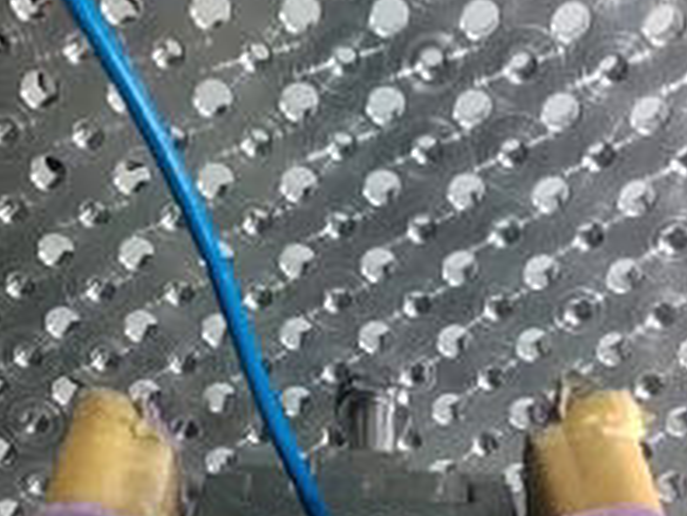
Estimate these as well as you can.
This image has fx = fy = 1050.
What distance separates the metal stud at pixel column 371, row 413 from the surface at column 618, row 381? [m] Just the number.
0.064

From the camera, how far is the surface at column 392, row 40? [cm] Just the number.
23.6

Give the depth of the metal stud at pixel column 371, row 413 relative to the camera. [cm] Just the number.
26.5

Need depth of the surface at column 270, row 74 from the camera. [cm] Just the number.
24.0

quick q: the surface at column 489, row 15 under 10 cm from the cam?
No

